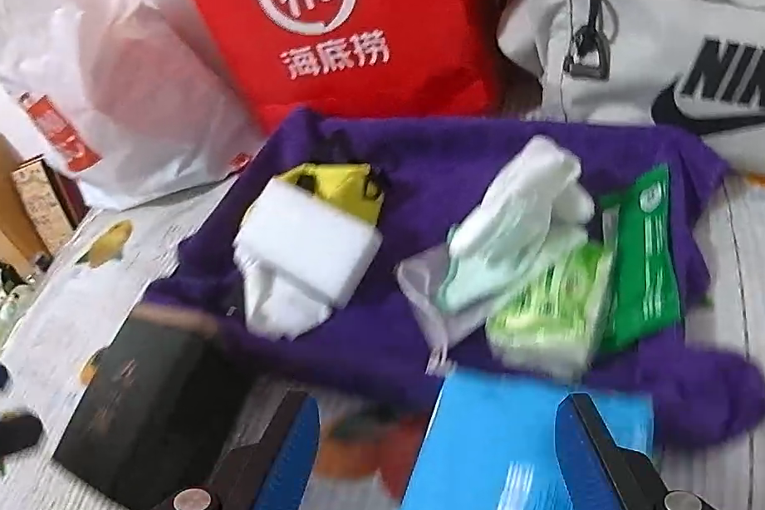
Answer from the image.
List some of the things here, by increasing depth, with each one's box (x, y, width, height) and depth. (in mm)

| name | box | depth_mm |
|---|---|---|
| green snack packet | [600, 164, 82, 188] | 247 |
| green snack packet | [485, 243, 128, 137] | 250 |
| white tissue pack | [234, 179, 147, 158] | 303 |
| yellow packet | [276, 163, 108, 64] | 349 |

